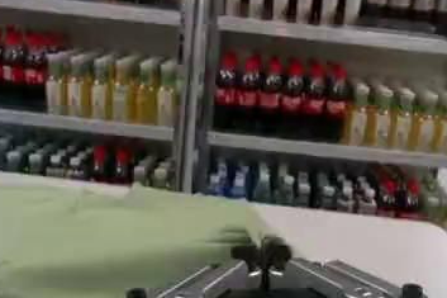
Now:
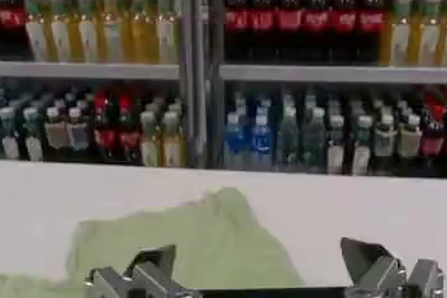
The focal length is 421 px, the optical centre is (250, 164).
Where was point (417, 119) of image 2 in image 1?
[372, 192]
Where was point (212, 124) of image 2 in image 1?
[196, 182]
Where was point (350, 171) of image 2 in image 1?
hidden
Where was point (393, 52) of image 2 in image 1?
[353, 134]
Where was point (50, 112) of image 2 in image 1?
[53, 158]
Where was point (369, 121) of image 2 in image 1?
[332, 190]
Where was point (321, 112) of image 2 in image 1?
[291, 179]
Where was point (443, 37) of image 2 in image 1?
[394, 125]
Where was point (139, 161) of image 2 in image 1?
hidden
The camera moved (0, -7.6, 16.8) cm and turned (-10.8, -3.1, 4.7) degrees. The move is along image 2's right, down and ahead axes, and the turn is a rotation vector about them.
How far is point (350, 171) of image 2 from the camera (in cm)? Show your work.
Same point in image 1: hidden, so can't triangulate
Estimated depth ≈ 126.4 cm
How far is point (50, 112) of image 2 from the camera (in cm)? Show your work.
Same point in image 1: (53, 158)
Lens distortion: small
Corrected for the turn = (53, 158) rotated by (10.8, 3.1, -4.7) degrees = (74, 94)
Parallax in x = 74 - 50 = 24 px
Pixels from centre = 74 - 250 = -176 px
Depth = (focal length · move right - pixels from centre · move ahead) / parallax = (421 · 0 - (-176) · 16.8) / 24 = (0 - (-2956.8)) / 24 = 2956.8 / 24 = 123.2 cm
